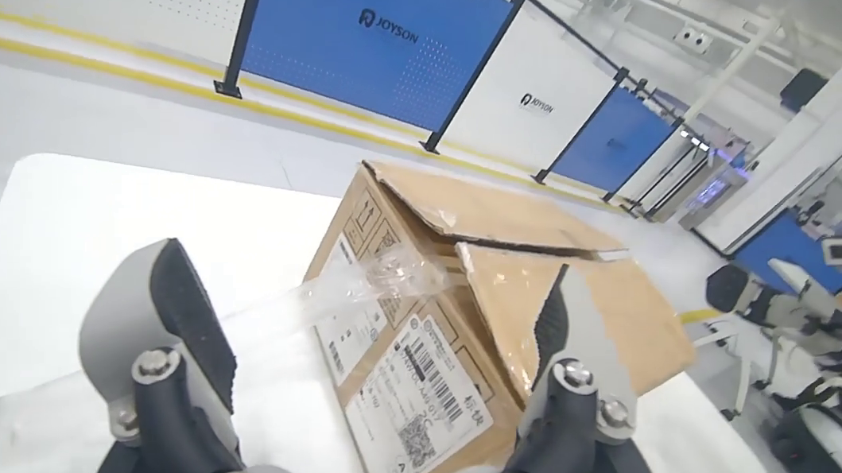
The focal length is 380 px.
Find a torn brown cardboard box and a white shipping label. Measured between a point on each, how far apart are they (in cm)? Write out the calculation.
Torn brown cardboard box: at (432, 376), depth ≈ 24.1 cm
White shipping label: at (417, 408), depth ≈ 25.0 cm
Gap in the image plane ≈ 2.6 cm
Depth gap = 25.0 − 24.1 = 0.9 cm
Total distance = √(gap in the image plane² + depth gap²) = √(2.6² + 0.9²) = 2.8 cm
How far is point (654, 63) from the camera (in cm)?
523.3
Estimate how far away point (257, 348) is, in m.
0.34
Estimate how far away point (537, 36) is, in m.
2.37
